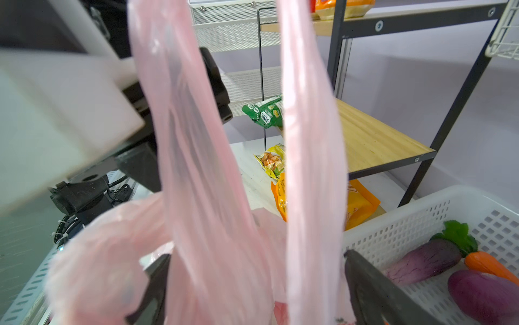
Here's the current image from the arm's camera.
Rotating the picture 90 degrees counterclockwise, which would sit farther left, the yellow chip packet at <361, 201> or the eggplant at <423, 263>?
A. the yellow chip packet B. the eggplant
A. the yellow chip packet
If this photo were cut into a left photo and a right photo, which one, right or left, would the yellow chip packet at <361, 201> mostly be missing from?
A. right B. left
B. left
